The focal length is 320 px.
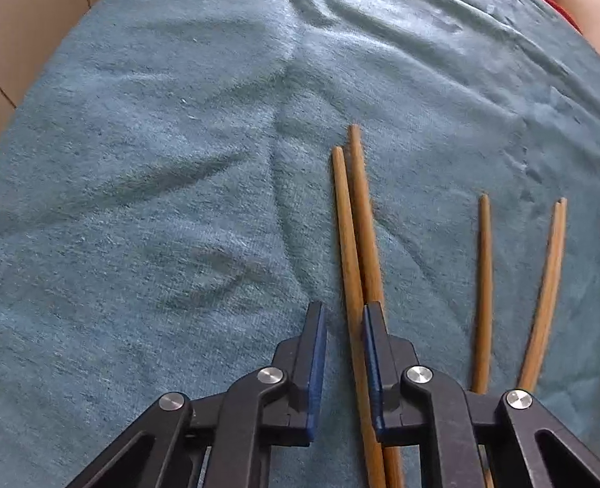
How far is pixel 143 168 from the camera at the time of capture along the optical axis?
0.124 m

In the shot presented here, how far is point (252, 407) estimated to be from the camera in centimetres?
6.7

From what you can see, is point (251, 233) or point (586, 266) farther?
point (586, 266)

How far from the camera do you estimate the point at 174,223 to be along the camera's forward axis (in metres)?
0.124

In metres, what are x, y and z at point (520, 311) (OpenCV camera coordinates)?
(0.126, 0.041, 0.153)

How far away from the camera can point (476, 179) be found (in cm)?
16.1

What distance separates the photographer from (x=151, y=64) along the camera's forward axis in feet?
0.434

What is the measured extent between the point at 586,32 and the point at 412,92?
97.4cm

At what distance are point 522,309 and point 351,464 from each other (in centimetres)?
12.8

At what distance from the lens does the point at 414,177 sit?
5.97 inches

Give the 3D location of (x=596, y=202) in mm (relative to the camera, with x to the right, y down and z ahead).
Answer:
(257, -33, 193)

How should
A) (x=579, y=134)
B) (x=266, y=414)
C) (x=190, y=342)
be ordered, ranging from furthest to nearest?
(x=579, y=134)
(x=190, y=342)
(x=266, y=414)

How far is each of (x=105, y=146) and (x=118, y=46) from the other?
0.204 feet

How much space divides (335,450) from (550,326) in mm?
148

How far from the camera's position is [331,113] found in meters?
0.148

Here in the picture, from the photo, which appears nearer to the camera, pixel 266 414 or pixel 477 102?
pixel 266 414

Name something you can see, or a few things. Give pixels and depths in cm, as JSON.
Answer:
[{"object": "single chopstick", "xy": [482, 289], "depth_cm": 14.7}, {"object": "cloth", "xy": [137, 194], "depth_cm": 12.2}]

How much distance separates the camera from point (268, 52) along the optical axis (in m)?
0.147
